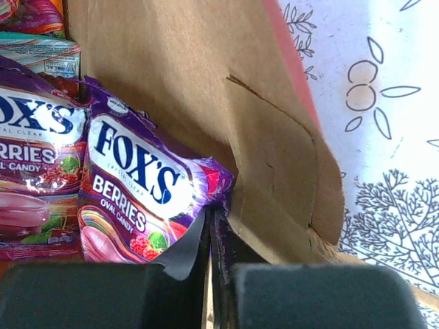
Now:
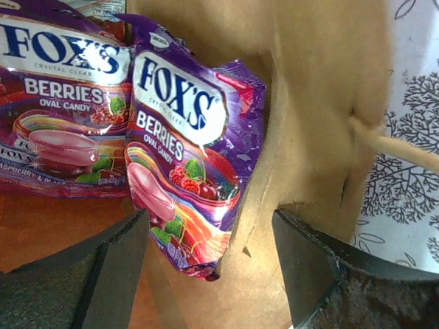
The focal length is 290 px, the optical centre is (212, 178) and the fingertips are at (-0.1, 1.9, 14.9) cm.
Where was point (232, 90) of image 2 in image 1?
[198, 169]
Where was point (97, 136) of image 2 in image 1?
[47, 196]
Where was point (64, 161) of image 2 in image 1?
[8, 223]
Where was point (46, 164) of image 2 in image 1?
out of view
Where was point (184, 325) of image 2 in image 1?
out of view
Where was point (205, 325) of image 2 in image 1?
out of view
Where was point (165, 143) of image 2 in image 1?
[125, 211]
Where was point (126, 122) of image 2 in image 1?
[80, 181]
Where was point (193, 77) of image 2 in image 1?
[157, 150]
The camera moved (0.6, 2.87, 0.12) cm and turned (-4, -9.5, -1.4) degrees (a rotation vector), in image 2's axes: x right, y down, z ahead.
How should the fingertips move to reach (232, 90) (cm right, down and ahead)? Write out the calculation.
In image 1: (198, 169)
Lens distortion: small
With the camera's turn undone = (198, 169) rotated by (4, 9.5, 1.4) degrees = (247, 149)
Shift in y = 149 - 90 = 59 px
Pixels from centre = 149 - 178 = -29 px
Depth = (focal length * move down - pixels from centre * move ahead) / shift = (290 * 2.87 - (-29) * 0.12) / 59 = (832.3 - (-3.48)) / 59 = 835.78 / 59 = 14.2 cm
Right of the camera = (x - centre x) * depth / focal length = (232 - 212) * 14.2 / 290 = 1.0 cm
Down from the camera = (y - centre y) * depth / focal length = (90 - 178) * 14.2 / 290 = -4.3 cm
From the fingertips = (right, down, depth) - fingertips = (1.0, -4.3, 14.2) - (-0.1, 1.9, 14.9) = (1.1, -6.2, -0.7) cm
If I closed now, would that point be between the fingertips? no
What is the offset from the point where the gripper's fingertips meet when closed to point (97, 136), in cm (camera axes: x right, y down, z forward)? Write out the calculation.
In image 1: (47, 196)
Lens distortion: small
With the camera's turn undone = (47, 196) rotated by (4, 9.5, 1.4) degrees = (106, 172)
Shift in y = 172 - 136 = 36 px
Pixels from centre = 172 - 178 = -6 px
Depth = (focal length * move down - pixels from centre * move ahead) / shift = (290 * 2.87 - (-6) * 0.12) / 36 = (832.3 - (-0.72)) / 36 = 833.02 / 36 = 23.1 cm
Right of the camera = (x - centre x) * depth / focal length = (97 - 212) * 23.1 / 290 = -9.2 cm
Down from the camera = (y - centre y) * depth / focal length = (136 - 178) * 23.1 / 290 = -3.3 cm
From the fingertips = (right, down, depth) - fingertips = (-9.2, -3.3, 23.1) - (-0.1, 1.9, 14.9) = (-9.1, -5.2, 8.2) cm
If I closed now, would that point be between the fingertips? no
